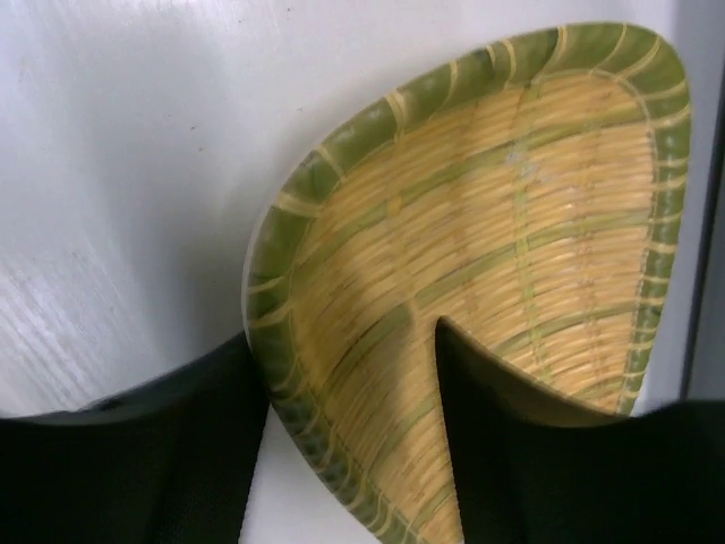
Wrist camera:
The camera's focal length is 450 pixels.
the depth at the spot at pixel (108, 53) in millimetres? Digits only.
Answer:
102
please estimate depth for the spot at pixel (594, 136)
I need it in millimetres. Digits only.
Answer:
155
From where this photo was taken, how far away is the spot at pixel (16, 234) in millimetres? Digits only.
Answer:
108
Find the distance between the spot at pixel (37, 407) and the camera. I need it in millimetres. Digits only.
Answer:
126
